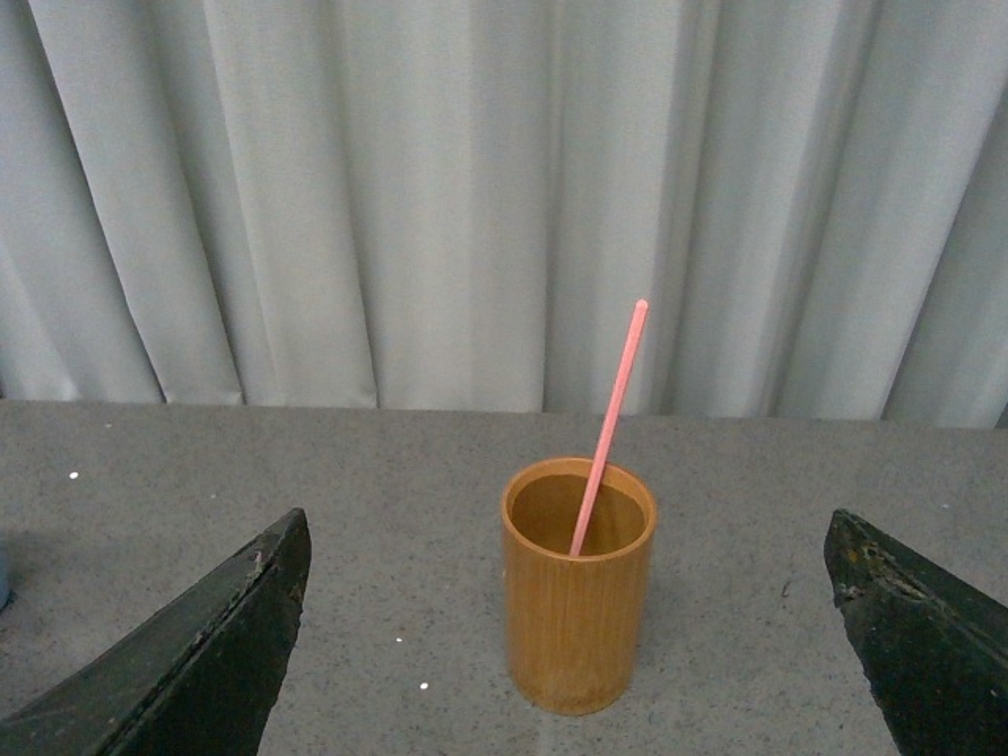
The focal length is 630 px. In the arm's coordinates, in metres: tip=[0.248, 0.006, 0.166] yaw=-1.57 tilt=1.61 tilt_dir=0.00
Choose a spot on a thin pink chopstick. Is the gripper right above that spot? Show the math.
Thin pink chopstick: pixel (610, 424)
Spot straight below the gripper: below the picture
Offset right in the picture ≈ 0.048 m
Offset up in the picture ≈ 0.226 m
Picture right, in the arm's axes = (cos(yaw), sin(yaw)) = (cos(-1.57), sin(-1.57)) = (0.001, -1.000)
Picture up, in the arm's axes = (-sin(yaw), cos(yaw)) = (1.000, 0.001)
Move = offset right × picture right + offset up × picture up = 0.048 × (0.001, -1.000) + 0.226 × (1.000, 0.001) = (0.226, -0.048) m
New position = tip + move = (0.248, 0.006) + (0.226, -0.048) = (0.474, -0.042) m
Length of the move = √(0.226² + (-0.048)²) = 0.231 m
Lined up (within 0.02 m)? 0.231 ≥ 0.02, so no
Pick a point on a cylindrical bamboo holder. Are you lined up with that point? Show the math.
Cylindrical bamboo holder: pixel (577, 615)
Spot straight below the gripper: below the picture
Offset right in the picture ≈ 0.023 m
Offset up in the picture ≈ 0.151 m
Picture right, in the arm's axes = (cos(yaw), sin(yaw)) = (cos(-1.57), sin(-1.57)) = (0.001, -1.000)
Picture up, in the arm's axes = (-sin(yaw), cos(yaw)) = (1.000, 0.001)
Move = offset right × picture right + offset up × picture up = 0.023 × (0.001, -1.000) + 0.151 × (1.000, 0.001) = (0.151, -0.023) m
New position = tip + move = (0.248, 0.006) + (0.151, -0.023) = (0.399, -0.017) m
Length of the move = √(0.151² + (-0.023)²) = 0.153 m
Lined up (within 0.02 m)? 0.153 ≥ 0.02, so no
